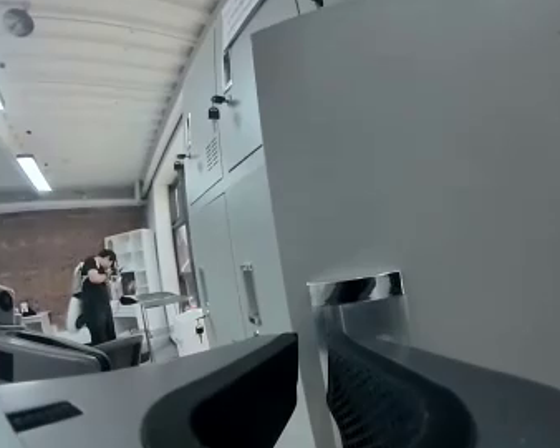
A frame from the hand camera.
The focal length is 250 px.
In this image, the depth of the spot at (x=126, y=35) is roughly 144 cm.
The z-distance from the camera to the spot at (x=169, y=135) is 276 cm.
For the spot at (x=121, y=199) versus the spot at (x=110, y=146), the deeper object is the spot at (x=121, y=199).
